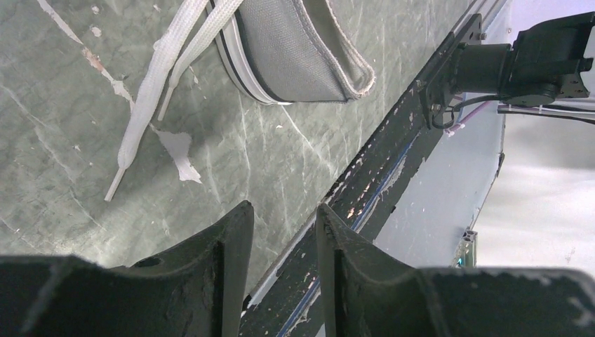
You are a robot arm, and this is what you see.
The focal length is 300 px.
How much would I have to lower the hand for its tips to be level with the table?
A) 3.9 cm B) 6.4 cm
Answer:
B
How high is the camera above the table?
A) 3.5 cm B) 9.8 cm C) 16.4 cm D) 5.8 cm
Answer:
C
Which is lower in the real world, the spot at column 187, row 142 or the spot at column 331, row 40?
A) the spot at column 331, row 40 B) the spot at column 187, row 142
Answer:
B
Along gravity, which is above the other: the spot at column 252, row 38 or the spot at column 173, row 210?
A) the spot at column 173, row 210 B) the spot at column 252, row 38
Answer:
B
